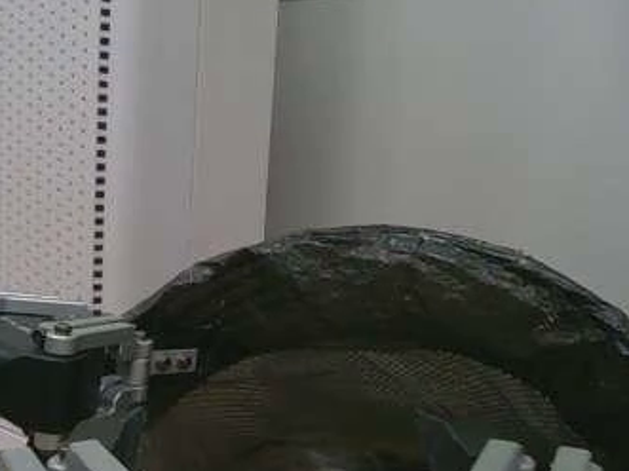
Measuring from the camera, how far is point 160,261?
0.794m

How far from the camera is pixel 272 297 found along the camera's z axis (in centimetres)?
29.9

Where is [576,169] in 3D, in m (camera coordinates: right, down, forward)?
(0.340, -0.084, 1.007)

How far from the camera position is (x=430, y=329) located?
289 mm

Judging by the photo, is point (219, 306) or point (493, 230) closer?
point (219, 306)

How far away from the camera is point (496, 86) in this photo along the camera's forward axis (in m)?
1.054

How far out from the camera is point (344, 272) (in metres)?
0.292

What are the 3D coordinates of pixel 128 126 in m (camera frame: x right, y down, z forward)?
(-0.188, -0.109, 0.738)

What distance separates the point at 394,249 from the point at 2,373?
0.479ft

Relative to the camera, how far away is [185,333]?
0.972ft

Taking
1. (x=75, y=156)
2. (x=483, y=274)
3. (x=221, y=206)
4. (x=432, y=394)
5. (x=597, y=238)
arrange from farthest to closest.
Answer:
(x=597, y=238), (x=221, y=206), (x=75, y=156), (x=432, y=394), (x=483, y=274)

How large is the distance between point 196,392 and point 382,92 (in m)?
0.891

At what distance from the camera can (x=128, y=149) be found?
0.741 m

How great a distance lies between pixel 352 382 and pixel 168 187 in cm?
52.4

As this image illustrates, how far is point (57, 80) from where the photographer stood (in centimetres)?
75.4

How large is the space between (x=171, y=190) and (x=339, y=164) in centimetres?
44.0

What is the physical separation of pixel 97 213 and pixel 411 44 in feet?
1.886

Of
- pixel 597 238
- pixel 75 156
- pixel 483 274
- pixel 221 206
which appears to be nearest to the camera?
pixel 483 274

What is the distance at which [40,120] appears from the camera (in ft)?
2.527

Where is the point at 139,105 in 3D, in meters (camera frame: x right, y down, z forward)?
(-0.177, -0.131, 0.742)

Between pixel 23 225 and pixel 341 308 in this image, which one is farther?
pixel 23 225

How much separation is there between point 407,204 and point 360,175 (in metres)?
0.091

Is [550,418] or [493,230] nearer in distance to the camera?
[550,418]
